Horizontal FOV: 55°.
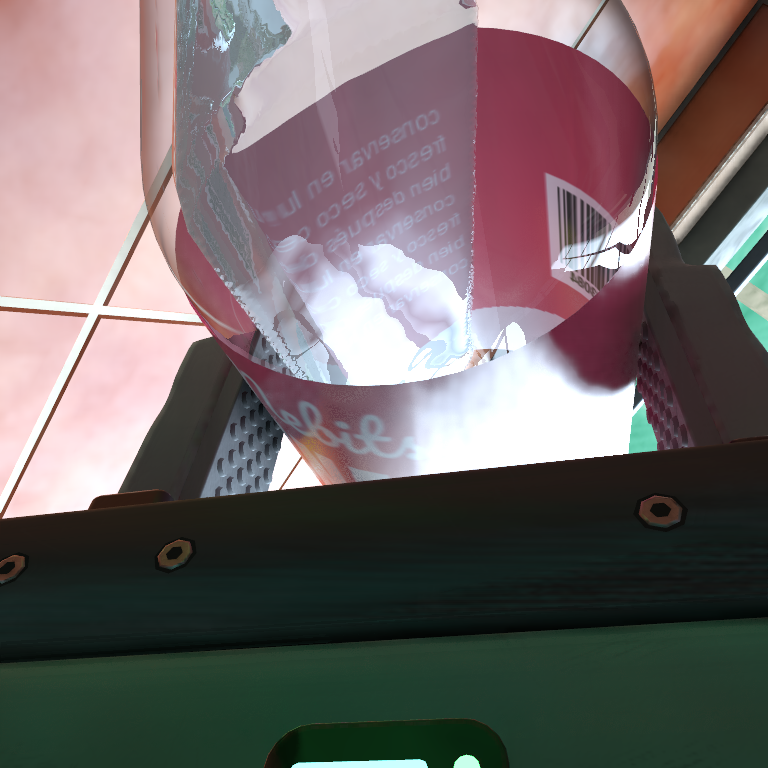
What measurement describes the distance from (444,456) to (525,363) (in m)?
0.022

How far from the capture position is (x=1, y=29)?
19.1 cm

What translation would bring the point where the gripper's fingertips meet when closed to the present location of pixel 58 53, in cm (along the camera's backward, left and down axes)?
(-4.3, 10.5, -6.8)

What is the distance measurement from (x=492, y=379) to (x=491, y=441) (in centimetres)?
1.6

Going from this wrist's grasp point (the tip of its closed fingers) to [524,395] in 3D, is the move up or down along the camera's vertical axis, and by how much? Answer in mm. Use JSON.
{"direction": "down", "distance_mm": 26}

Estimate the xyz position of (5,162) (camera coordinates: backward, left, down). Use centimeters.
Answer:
(-21.5, 11.2, -6.5)

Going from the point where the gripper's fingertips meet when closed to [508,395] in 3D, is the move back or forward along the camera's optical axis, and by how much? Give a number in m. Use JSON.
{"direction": "back", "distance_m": 0.068}

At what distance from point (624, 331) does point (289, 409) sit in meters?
0.049

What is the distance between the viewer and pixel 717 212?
21.35 inches

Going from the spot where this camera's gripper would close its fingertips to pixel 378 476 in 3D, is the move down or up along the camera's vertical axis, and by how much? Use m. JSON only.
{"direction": "down", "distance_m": 0.039}

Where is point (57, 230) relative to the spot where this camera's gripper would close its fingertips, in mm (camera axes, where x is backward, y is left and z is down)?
(-80, 122, -26)

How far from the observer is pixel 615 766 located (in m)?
0.052

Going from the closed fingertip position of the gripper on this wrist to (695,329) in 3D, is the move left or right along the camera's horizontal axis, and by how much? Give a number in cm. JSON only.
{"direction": "right", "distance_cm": 3.3}

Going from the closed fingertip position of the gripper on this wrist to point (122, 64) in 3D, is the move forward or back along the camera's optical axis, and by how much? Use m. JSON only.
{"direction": "forward", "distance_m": 0.057}

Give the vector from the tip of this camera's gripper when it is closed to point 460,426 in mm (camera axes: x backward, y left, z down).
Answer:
(64, 4, 30)

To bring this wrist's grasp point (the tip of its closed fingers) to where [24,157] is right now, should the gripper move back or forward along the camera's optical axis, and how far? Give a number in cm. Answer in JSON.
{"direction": "forward", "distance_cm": 5.6}

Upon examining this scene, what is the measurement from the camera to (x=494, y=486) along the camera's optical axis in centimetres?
7.7

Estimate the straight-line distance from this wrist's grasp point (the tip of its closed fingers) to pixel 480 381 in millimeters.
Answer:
77

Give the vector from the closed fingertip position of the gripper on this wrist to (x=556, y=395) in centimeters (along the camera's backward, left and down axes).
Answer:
(6.2, -1.0, 2.6)

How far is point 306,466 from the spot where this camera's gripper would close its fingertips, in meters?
0.351
